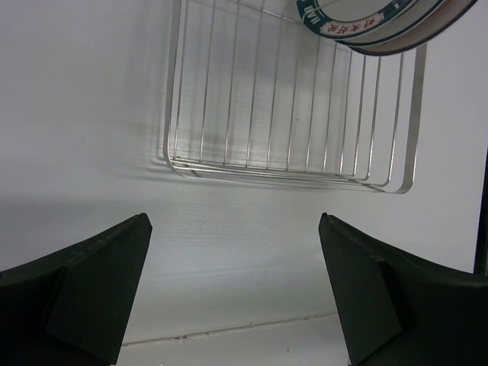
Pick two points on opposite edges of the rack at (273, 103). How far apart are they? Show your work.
Actual size ≈ 23.2 cm
Edge pixels: (284, 185), (300, 20)
Apparent size = √((300 - 284)² + (185 - 20)²) = 166 px
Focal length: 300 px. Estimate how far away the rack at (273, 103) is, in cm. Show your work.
Depth = focal length · actual size / apparent size = 300 · 23.2 / 166 = 41.9 cm
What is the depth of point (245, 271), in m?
0.40
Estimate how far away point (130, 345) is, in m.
0.34
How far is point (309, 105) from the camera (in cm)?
43.1
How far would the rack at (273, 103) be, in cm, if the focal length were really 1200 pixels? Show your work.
Depth = focal length · actual size / apparent size = 1200 · 23.2 / 166 = 167.7 cm
